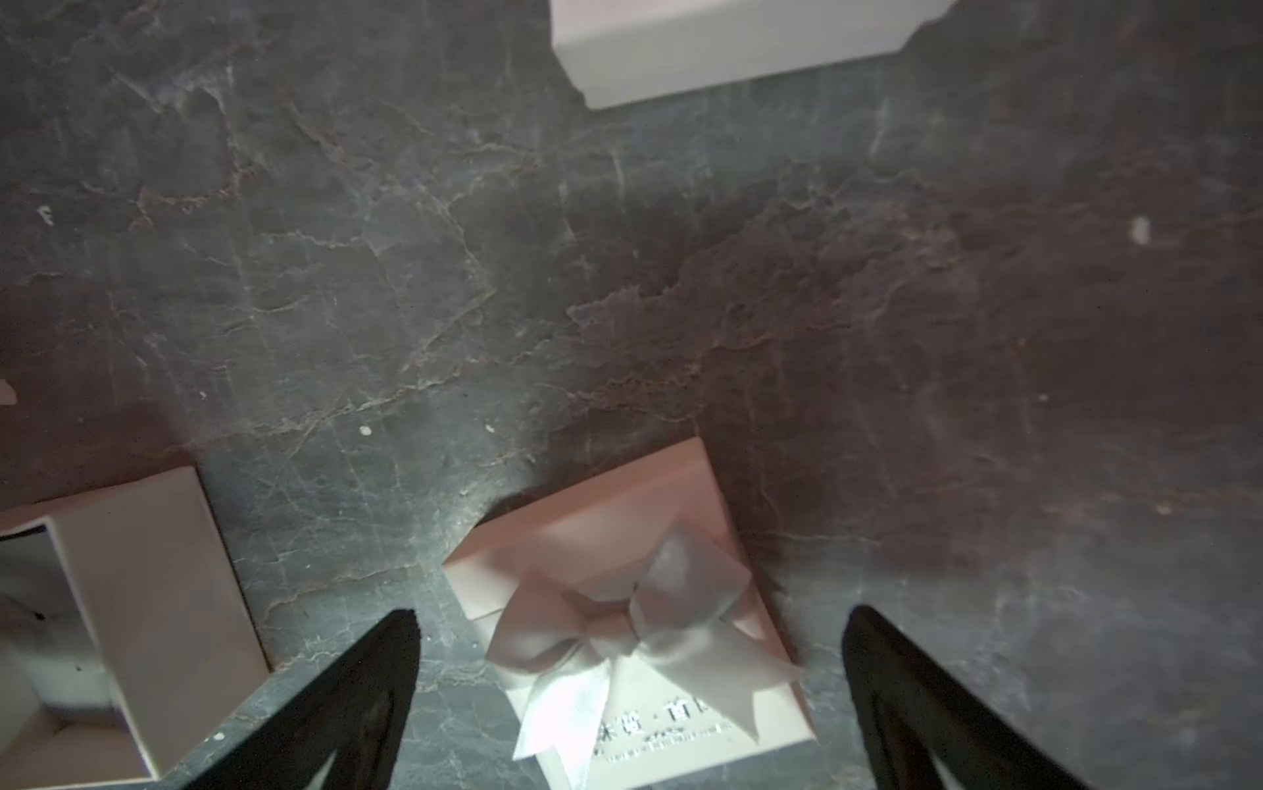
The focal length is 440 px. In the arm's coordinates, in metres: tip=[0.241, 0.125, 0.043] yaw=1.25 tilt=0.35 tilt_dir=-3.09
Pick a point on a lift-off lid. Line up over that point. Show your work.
Lift-off lid: pixel (602, 519)
Where the gripper would land: (632, 606)
Gap right in the picture ≈ -0.008 m
Gap up in the picture ≈ 0.018 m
Picture right, in the arm's axes = (cos(yaw), sin(yaw)) = (cos(1.25), sin(1.25)) = (0.315, 0.949)
Picture up, in the arm's axes = (-sin(yaw), cos(yaw)) = (-0.949, 0.315)
Move = gap right × picture right + gap up × picture up = -0.008 × (0.315, 0.949) + 0.018 × (-0.949, 0.315) = (-0.020, -0.002) m
New position = tip + move = (0.241, 0.125) + (-0.020, -0.002) = (0.221, 0.123) m
Distance to move = √((-0.020)² + (-0.002)²) = 0.02010 m
Lined up before moving (within 0.02 m)? 0.02010 ≥ 0.02, so no
